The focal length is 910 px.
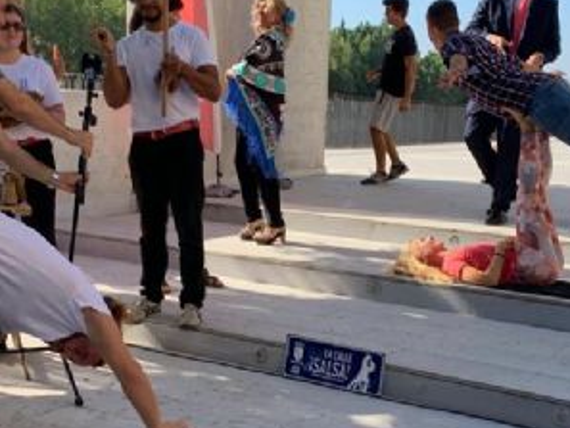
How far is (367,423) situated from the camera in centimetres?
391

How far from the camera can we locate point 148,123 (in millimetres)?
4938

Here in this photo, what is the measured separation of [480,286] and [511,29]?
7.79 feet

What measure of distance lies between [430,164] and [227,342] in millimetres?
8899

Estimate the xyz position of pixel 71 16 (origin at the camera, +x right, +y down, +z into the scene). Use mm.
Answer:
(-10309, -9517, 45297)

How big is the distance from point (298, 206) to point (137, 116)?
128 inches

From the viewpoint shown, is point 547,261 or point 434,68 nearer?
point 547,261

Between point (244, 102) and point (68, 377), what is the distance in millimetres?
2993

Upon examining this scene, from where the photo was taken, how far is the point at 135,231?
749 cm

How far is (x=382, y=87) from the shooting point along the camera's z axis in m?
9.38

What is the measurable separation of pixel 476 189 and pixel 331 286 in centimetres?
398

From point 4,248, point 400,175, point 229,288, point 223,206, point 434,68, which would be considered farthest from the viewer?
point 434,68

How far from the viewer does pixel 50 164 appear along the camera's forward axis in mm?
5087

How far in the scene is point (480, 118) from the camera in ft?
24.0

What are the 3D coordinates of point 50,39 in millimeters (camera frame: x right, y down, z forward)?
(-11534, -8552, 46031)

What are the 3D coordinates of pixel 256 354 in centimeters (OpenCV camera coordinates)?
(-15, 72, 462)

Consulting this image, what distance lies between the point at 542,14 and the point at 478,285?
2.49m

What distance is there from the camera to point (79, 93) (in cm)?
815

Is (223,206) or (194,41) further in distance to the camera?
(223,206)

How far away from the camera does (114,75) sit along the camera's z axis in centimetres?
495

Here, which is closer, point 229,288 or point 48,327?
point 48,327

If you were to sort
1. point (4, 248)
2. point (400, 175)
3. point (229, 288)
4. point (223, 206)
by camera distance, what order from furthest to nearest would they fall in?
1. point (400, 175)
2. point (223, 206)
3. point (229, 288)
4. point (4, 248)

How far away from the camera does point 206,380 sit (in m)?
4.47
